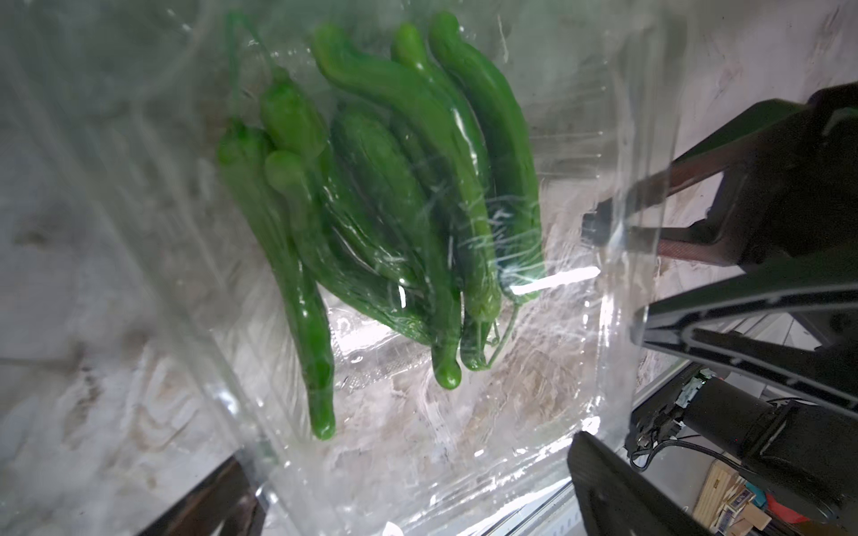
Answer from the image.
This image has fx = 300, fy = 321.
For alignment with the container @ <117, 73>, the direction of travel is left.
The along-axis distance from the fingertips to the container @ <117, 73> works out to 3.8 centimeters.
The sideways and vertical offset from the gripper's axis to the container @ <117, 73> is 8.7 centimeters left and 9.8 centimeters up.
